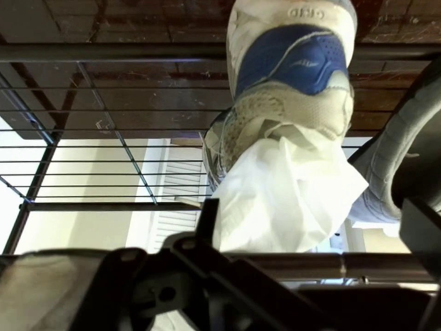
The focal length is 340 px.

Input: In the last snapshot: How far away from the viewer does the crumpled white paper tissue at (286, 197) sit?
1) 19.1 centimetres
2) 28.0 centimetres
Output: 1
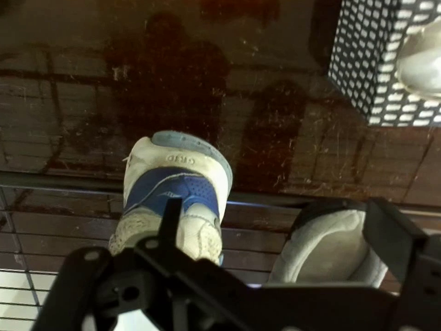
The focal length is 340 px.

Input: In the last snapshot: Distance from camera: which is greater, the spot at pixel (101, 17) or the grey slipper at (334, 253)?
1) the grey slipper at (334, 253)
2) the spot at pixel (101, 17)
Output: 2
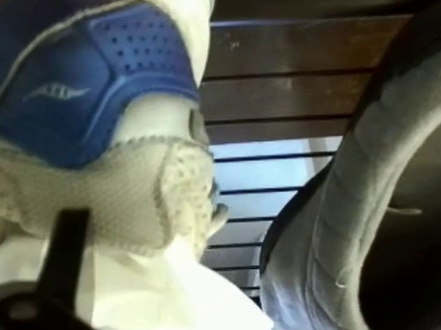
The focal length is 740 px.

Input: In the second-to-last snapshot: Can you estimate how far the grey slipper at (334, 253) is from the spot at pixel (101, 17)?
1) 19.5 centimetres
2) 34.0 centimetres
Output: 2
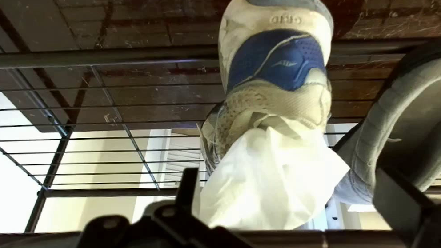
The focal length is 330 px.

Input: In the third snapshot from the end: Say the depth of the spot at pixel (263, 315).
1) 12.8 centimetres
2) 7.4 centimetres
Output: 2
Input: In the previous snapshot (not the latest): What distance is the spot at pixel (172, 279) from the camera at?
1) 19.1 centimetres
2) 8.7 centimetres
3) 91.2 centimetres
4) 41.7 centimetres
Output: 1
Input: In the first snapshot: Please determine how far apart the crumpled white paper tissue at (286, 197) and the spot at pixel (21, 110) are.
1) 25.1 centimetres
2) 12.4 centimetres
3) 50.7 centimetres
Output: 3
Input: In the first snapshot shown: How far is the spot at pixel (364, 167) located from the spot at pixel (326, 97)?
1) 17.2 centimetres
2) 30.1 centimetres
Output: 1
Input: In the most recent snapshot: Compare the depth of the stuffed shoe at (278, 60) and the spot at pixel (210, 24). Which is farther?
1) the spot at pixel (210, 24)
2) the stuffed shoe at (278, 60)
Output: 1
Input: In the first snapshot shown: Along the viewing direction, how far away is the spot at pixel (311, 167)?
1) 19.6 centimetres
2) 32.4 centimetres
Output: 1
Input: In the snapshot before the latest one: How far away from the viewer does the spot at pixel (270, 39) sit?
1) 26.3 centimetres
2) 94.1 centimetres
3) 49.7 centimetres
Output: 3
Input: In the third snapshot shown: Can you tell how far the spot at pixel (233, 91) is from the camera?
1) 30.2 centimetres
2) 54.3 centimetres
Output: 2
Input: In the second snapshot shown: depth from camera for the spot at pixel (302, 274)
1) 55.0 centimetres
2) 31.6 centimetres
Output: 2
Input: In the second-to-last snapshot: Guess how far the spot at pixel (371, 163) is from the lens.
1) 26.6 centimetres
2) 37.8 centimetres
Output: 1
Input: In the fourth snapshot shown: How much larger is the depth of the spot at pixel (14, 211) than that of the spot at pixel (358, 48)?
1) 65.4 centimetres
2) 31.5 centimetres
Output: 1
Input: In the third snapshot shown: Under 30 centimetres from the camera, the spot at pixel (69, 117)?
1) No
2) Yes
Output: 2
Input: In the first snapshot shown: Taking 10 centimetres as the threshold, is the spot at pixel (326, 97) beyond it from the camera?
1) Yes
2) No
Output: 1
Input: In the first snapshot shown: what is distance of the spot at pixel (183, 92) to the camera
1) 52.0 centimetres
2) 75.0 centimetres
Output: 1
